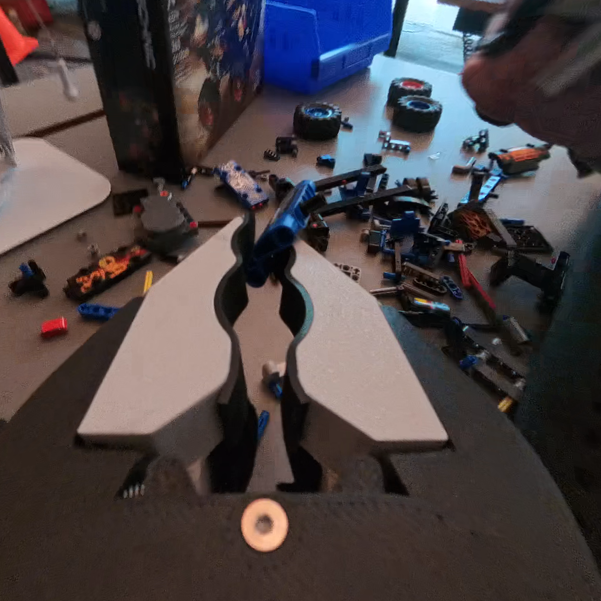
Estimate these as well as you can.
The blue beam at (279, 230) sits 11.5 centimetres from the camera.
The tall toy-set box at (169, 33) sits 25.4 centimetres from the camera.
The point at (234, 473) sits 18.9 centimetres from the camera.
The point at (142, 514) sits 5.1 centimetres from the camera.
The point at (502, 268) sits 28.2 centimetres from the camera.
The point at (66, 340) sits 22.5 centimetres from the camera.
